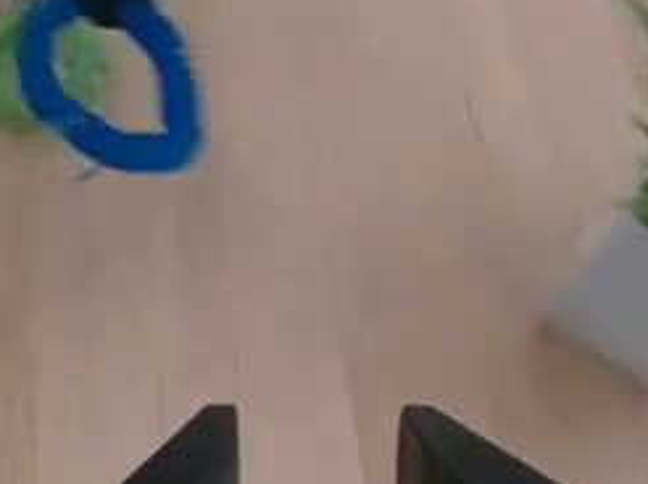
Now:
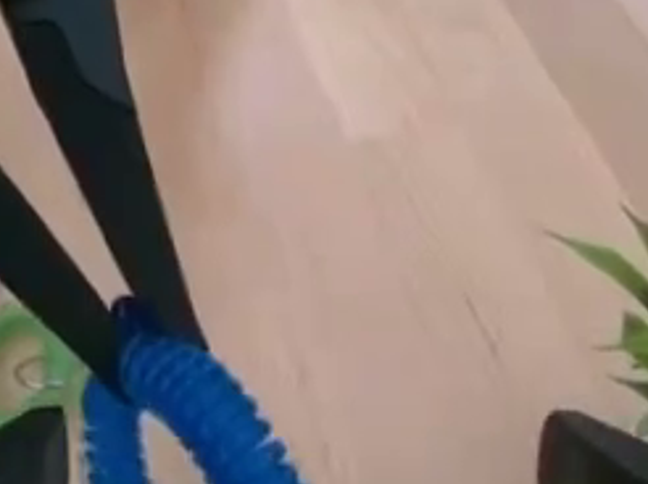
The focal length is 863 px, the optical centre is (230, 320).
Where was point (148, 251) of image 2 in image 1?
moved
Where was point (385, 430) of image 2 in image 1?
[377, 184]
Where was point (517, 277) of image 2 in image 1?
[512, 81]
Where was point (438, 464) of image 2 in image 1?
[418, 221]
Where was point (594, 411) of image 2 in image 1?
[557, 205]
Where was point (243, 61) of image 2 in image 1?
out of view
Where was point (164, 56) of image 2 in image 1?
out of view
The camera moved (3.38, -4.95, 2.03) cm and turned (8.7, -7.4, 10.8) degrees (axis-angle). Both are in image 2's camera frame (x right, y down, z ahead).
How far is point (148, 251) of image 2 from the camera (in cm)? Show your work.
Match in image 1: it moved, so can't triangulate
Depth by eye ≈ 12.0 cm
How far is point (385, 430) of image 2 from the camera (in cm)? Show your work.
Match in image 1: (377, 184)
Lens distortion: small
With the camera's turn undone = (377, 184) rotated by (-8.7, 7.4, -10.8) degrees = (475, 278)
Parallax in y = 278 - 430 = -152 px
Pixels from centre = 278 - 320 = -42 px
Depth = (focal length × move down - pixels from centre × move ahead) / parallax = (863 × (-4.95) - (-42) × 2.03) / (-152) = (-4271.85 - (-85.26)) / (-152) = -4186.59 / (-152) = 27.5 cm
